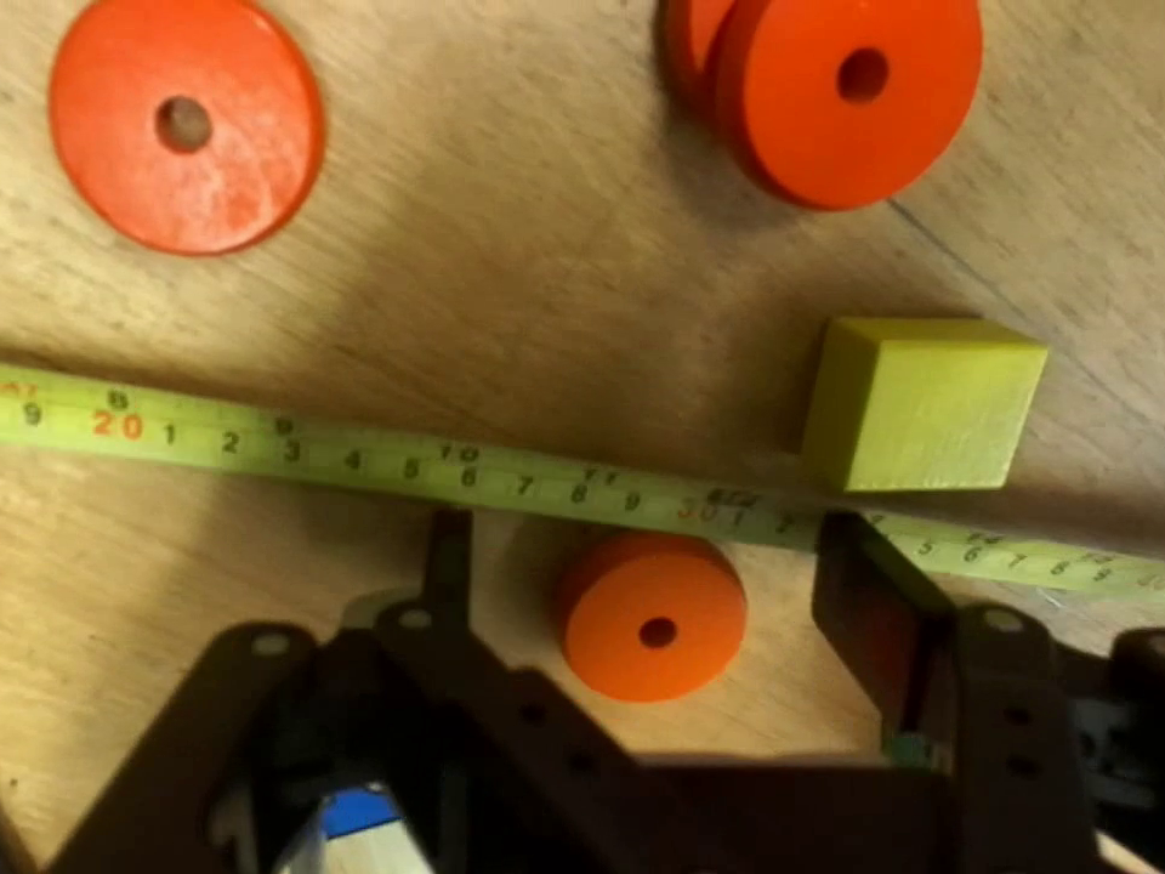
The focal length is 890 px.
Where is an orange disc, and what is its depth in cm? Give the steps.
Location: (185, 105)
Opposite edges: (51, 127), (323, 127)
Span in pixels = 323 - 51 = 272 px
Real span ≈ 3.4 cm
Distance from the camera = focal length · real span / span in pixels = 890 · 3.4 / 272 = 11.1 cm
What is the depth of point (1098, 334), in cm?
16.4
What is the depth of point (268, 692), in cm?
10.4
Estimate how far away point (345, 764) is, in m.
0.116
